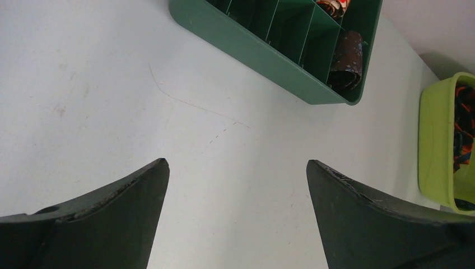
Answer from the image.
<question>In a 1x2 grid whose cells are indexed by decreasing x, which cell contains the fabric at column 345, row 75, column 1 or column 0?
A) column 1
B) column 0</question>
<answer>B) column 0</answer>
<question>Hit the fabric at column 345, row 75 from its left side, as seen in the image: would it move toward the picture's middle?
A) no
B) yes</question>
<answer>A) no</answer>
